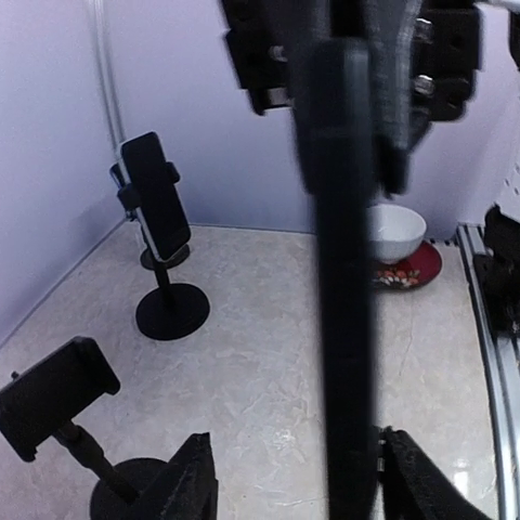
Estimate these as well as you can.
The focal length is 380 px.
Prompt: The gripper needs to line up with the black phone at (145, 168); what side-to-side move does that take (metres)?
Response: left 0.164

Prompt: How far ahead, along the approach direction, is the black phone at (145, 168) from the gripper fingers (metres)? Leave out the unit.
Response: 0.344

